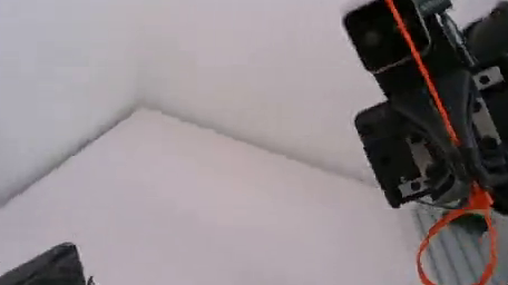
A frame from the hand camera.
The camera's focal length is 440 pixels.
Q: Align with the strap at column 480, row 202: left or right?
A: right
Q: Suppose you drive the end effector forward by 30 millimeters. Would you still come up short of the strap at column 480, row 202?
A: yes
